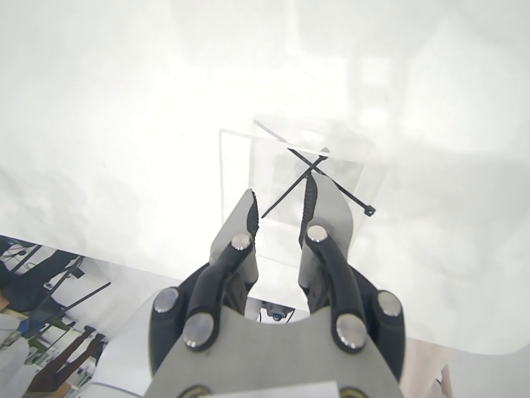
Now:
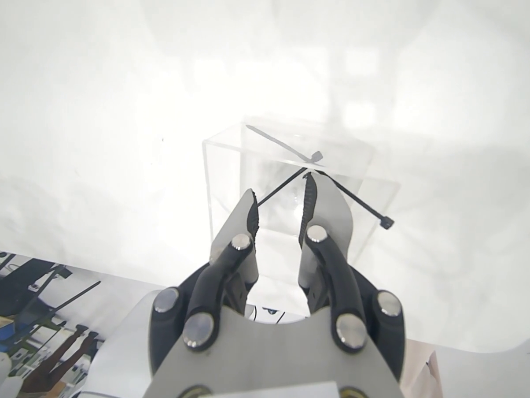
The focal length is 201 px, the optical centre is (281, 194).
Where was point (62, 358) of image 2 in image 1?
[68, 360]
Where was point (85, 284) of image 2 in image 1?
[96, 285]
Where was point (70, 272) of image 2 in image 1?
[82, 272]
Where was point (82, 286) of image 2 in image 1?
[92, 287]
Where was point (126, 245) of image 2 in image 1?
[142, 236]
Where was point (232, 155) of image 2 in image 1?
[243, 148]
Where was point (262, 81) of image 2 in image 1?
[271, 82]
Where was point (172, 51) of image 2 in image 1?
[196, 58]
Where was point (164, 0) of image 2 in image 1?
[192, 15]
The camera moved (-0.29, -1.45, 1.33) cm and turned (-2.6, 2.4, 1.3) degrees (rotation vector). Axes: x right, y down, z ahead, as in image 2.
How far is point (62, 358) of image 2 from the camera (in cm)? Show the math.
Same point in image 1: (68, 360)
Lens distortion: too large to triangulate
Estimated depth ~ 303.3 cm
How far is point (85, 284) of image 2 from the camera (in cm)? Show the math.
Same point in image 1: (96, 285)
Lens distortion: too large to triangulate
Estimated depth ~ 229.4 cm
